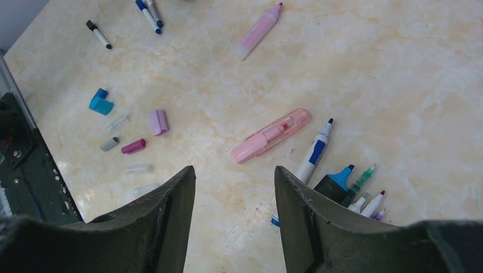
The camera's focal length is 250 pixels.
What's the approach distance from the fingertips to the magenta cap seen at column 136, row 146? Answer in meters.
The fingertips would come level with the magenta cap seen at column 136, row 146 after a forward move of 0.156 m.
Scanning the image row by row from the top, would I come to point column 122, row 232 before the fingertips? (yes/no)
No.
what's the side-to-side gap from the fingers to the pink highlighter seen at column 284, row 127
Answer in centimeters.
Relative to the jaws, the side-to-side position of the pink highlighter seen at column 284, row 127 is 5.7 cm to the right.
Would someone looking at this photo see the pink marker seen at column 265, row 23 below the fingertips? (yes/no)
No.
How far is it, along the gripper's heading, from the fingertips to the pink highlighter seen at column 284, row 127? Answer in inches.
To be level with the pink highlighter seen at column 284, row 127, the gripper must still advance 5.0 in.
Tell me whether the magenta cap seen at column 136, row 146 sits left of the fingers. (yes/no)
Yes.
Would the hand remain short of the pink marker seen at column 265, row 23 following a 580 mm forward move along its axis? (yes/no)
No.
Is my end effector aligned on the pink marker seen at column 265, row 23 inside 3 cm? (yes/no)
No.
